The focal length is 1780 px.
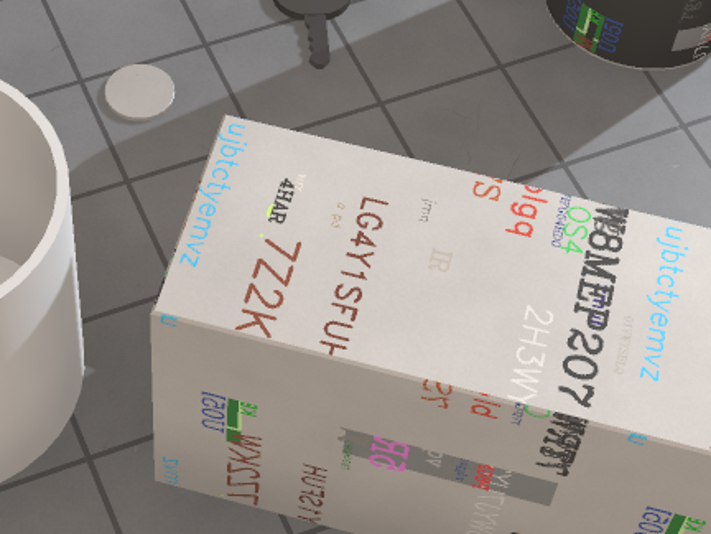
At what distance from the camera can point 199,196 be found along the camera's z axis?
452mm

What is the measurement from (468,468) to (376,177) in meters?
0.078

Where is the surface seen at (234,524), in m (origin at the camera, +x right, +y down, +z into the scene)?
(-0.034, 0.073, 0.500)

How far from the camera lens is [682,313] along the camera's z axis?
444 mm

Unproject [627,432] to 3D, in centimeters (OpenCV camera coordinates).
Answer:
(6.4, 3.9, 42.4)

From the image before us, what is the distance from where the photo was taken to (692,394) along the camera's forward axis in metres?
0.431

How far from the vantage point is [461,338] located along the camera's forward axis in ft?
1.425

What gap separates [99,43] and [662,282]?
233 mm

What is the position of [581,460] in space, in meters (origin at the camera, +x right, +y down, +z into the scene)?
(0.055, 0.047, 0.439)

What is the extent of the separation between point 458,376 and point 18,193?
0.494 ft

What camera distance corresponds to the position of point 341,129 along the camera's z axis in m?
0.583

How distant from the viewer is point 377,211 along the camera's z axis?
1.489 ft

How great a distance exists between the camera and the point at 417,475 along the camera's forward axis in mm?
465

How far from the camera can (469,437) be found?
0.443 metres

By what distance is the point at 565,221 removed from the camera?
45.7 cm
